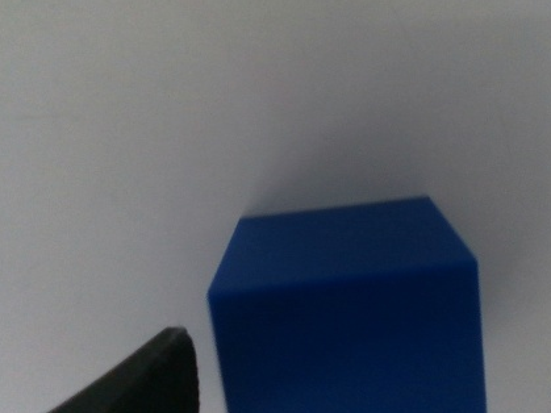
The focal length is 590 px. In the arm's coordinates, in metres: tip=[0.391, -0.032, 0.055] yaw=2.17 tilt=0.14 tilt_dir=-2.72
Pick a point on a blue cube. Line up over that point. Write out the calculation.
Blue cube: pixel (347, 325)
Where the gripper would land: (379, 362)
Offset right in the picture ≈ -0.007 m
Offset up in the picture ≈ 0.008 m
Picture right, in the arm's axes = (cos(yaw), sin(yaw)) = (cos(2.17), sin(2.17)) = (-0.564, 0.826)
Picture up, in the arm's axes = (-sin(yaw), cos(yaw)) = (-0.826, -0.564)
Move = offset right · picture right + offset up · picture up = -0.007 · (-0.564, 0.826) + 0.008 · (-0.826, -0.564) = (-0.003, -0.010) m
Target = tip + move = (0.391, -0.032) + (-0.003, -0.010) = (0.388, -0.042) m
Length of the move = √((-0.003)² + (-0.010)²) = 0.010 m
Lined up before the move (within 0.02 m)? 0.010 < 0.02, so yes
